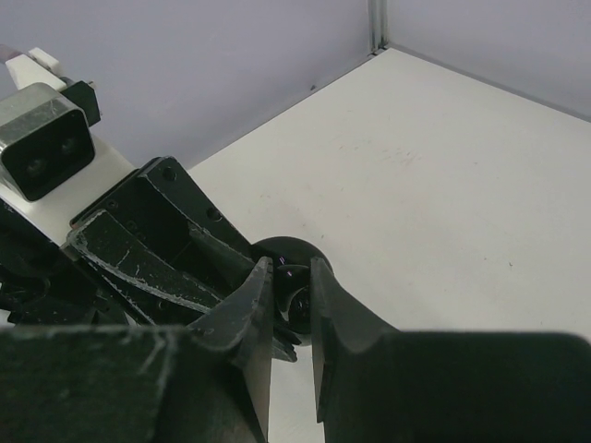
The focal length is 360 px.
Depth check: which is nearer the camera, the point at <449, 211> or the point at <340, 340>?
the point at <340, 340>

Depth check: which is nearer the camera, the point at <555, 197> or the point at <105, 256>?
the point at <105, 256>

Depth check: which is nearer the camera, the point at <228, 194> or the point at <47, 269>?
the point at <47, 269>

